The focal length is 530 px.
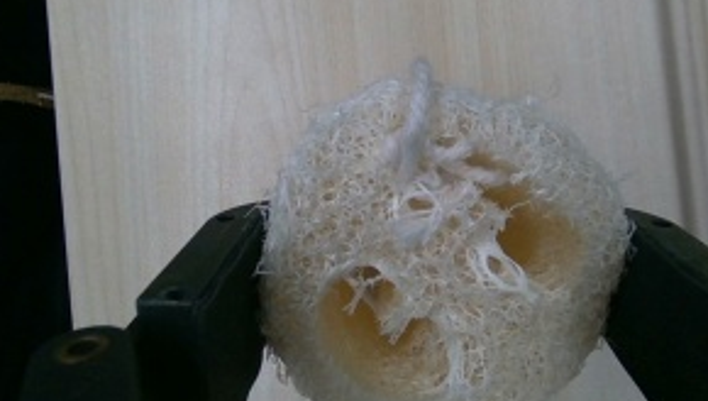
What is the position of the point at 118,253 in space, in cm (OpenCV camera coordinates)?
(-8.0, 1.8, 18.6)

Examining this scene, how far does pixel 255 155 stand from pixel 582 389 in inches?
5.26

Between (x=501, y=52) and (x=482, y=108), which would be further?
(x=501, y=52)

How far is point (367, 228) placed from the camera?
6.9 cm

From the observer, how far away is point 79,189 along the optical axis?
7.40 inches

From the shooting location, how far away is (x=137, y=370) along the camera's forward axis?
0.061m

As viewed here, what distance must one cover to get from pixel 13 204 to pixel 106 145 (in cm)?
14.0

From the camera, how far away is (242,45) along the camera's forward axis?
0.184 meters

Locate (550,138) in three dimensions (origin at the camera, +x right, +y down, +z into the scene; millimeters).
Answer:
(25, -8, 67)

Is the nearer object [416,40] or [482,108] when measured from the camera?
[482,108]

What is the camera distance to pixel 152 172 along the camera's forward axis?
18.6cm

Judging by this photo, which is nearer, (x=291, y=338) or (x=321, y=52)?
(x=291, y=338)

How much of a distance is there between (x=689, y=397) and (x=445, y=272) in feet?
0.117

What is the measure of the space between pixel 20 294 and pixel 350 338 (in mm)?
273

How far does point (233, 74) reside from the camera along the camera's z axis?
184 millimetres

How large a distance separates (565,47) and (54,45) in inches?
6.91

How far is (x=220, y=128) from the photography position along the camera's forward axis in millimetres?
184

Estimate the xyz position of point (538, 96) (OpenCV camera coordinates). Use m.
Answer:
(0.061, -0.035, 0.173)

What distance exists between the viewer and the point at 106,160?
0.615ft

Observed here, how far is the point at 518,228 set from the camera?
70mm

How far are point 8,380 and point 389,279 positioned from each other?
0.291 m
